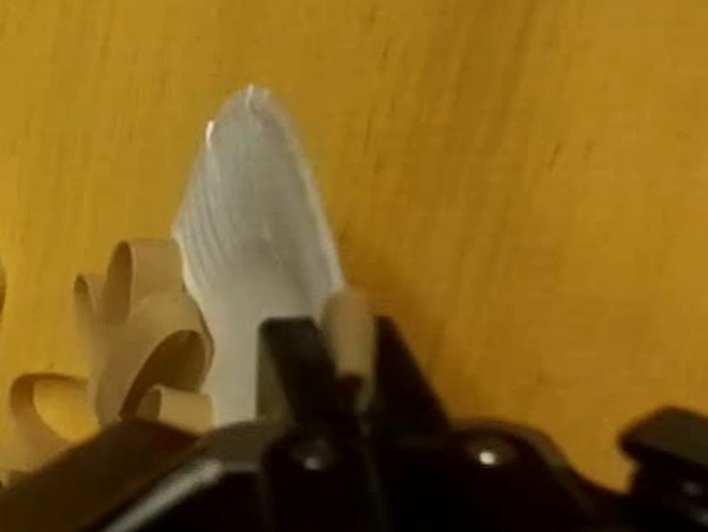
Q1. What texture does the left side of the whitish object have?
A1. Fine parallel ridges

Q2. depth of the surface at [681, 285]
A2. Close to 0.324 meters.

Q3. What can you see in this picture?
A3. A black gripper is in front of a yellowish-brown wooden surface, with a small beige rod-like piece at its jaws, a pale whitish tapered object behind it and beige strips to the left.

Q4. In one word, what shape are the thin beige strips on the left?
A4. Curled

